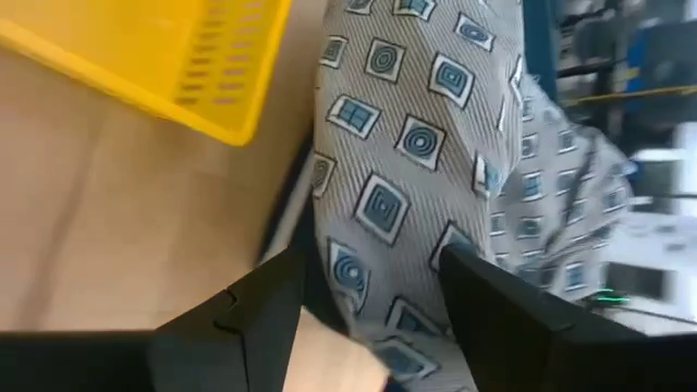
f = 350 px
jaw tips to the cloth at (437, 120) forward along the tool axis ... 0.019m
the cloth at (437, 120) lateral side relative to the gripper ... Right
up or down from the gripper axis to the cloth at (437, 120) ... Up
